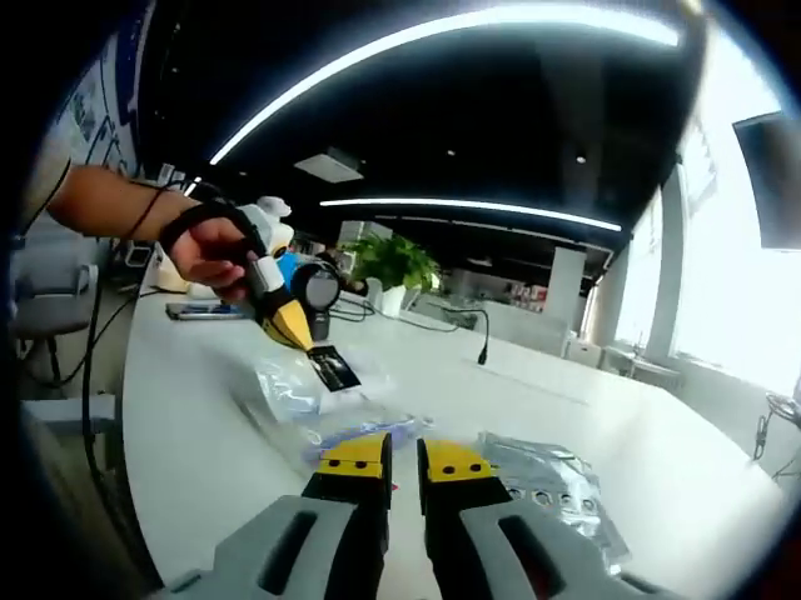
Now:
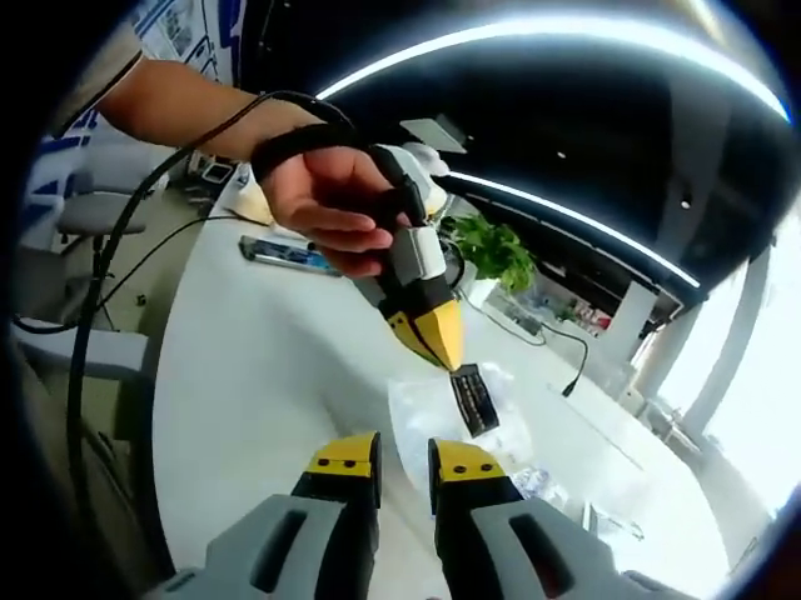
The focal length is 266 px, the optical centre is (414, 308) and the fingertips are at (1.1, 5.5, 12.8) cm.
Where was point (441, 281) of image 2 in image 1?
[282, 290]
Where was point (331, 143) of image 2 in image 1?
[204, 218]
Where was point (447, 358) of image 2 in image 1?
[299, 341]
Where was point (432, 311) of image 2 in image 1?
[278, 310]
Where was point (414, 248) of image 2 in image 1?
[258, 272]
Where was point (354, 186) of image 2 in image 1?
[221, 242]
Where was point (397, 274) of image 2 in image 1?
[256, 293]
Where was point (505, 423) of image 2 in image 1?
[367, 382]
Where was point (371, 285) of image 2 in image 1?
[248, 307]
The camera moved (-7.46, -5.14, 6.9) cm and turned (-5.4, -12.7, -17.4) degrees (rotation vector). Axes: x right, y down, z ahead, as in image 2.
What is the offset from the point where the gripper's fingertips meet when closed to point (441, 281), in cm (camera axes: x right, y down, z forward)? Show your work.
Match in image 1: (282, 290)
Lens distortion: too large to triangulate
Depth by eye ≈ 16.9 cm
Right of the camera = (x − centre x) × depth / focal length = (441 − 414) × 16.9 / 266 = 1.7 cm
Down from the camera = (y − centre y) × depth / focal length = (281 − 308) × 16.9 / 266 = -1.7 cm
Offset = (right, down, depth) − fingertips = (1.7, -1.7, 16.9) − (1.1, 5.5, 12.8) = (0.6, -7.2, 4.1) cm
Between the fingers? no
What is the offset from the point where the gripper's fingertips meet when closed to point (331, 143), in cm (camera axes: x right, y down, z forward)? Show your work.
Match in image 1: (204, 218)
Lens distortion: too large to triangulate
Depth by eye ≈ 15.6 cm
Right of the camera ≈ -6.0 cm
Down from the camera ≈ -11.8 cm
Offset = (right, down, depth) − fingertips = (-6.0, -11.8, 15.6) − (1.1, 5.5, 12.8) = (-7.1, -17.3, 2.8) cm
Between the fingers? no
